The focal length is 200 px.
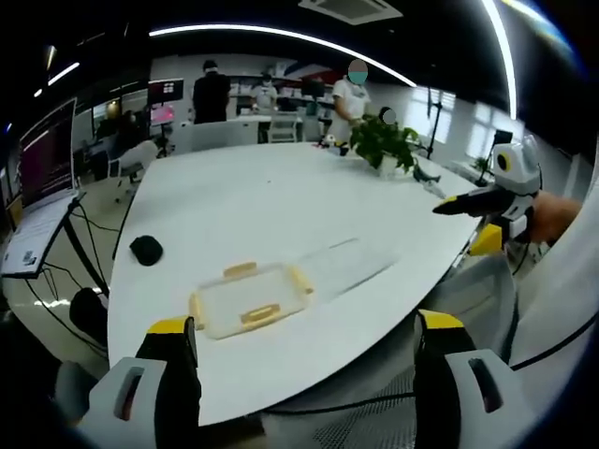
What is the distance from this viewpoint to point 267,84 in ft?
11.711

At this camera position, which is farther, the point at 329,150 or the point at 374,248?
the point at 329,150

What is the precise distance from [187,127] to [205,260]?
0.970 m

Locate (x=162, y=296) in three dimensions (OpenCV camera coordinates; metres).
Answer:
(-0.249, 0.125, 0.265)

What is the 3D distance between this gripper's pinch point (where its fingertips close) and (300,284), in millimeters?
223

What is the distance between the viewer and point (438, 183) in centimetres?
101.6

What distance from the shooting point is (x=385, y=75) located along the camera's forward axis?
413.9 centimetres

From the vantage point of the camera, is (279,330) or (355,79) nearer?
(279,330)

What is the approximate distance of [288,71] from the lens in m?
3.999

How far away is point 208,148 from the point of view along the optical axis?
39.79 inches

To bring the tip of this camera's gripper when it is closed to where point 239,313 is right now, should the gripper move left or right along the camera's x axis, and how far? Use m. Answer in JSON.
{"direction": "left", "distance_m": 0.100}

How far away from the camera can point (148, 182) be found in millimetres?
607

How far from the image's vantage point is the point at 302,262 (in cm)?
38.9

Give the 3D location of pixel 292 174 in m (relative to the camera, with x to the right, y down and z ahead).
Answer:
(-0.048, -0.204, 0.772)

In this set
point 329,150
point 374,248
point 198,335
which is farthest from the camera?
point 329,150

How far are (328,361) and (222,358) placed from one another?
5.85 inches

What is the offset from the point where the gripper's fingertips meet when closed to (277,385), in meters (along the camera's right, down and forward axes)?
(-0.032, 0.156, 0.068)

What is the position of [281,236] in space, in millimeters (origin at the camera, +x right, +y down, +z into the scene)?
(-53, 24, 448)

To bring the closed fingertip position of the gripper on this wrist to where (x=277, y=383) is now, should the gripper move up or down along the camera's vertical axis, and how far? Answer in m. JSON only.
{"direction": "down", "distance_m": 0.154}

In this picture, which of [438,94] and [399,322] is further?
[438,94]

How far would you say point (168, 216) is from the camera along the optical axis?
17.80 inches

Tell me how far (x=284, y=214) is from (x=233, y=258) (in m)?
0.200

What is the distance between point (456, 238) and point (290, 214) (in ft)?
1.812

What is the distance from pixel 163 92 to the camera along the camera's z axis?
5.700 feet

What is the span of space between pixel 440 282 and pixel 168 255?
61.1 cm

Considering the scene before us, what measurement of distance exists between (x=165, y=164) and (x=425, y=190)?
4.337 feet

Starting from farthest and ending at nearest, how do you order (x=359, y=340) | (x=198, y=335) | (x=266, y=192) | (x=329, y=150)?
(x=329, y=150) > (x=266, y=192) > (x=359, y=340) > (x=198, y=335)
